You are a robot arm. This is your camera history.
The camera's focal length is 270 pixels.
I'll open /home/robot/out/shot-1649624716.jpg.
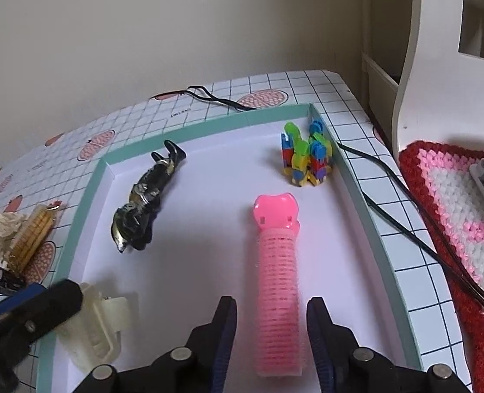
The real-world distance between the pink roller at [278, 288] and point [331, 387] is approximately 69 mm.
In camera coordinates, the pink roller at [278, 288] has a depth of 129 mm.
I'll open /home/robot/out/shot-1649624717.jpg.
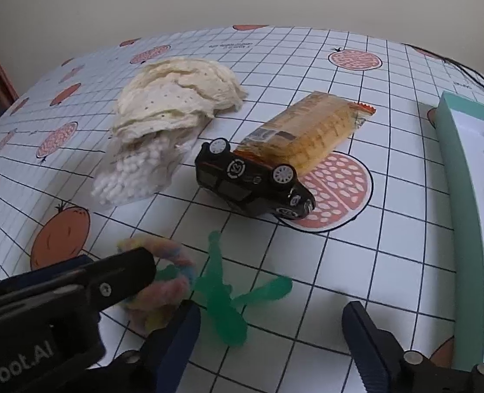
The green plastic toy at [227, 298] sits 124 mm from the camera.
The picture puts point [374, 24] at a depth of 354 mm.
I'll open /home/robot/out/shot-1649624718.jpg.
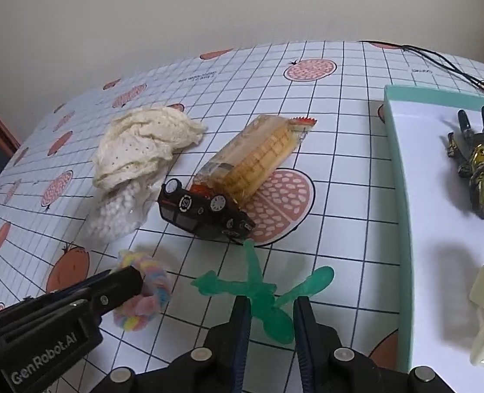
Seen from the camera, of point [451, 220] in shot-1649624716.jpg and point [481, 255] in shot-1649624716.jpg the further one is point [451, 220] in shot-1649624716.jpg.
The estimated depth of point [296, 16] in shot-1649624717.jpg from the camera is 407 mm.
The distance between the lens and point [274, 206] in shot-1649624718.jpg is 184 mm.
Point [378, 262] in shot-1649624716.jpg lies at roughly 133 mm from the camera.
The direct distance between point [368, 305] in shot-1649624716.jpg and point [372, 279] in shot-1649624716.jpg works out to 16 mm.
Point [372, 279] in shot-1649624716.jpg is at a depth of 140 mm.
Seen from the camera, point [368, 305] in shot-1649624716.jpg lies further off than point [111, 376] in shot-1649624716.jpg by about 73 mm.
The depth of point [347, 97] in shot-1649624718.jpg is 246 mm.
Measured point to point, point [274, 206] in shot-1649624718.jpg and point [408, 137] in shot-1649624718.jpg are 125 mm apart.
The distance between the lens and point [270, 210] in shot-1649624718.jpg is 183 mm.
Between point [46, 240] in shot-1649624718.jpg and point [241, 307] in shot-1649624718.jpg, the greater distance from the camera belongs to point [46, 240] in shot-1649624718.jpg.
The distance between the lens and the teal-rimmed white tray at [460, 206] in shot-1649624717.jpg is 120 mm.
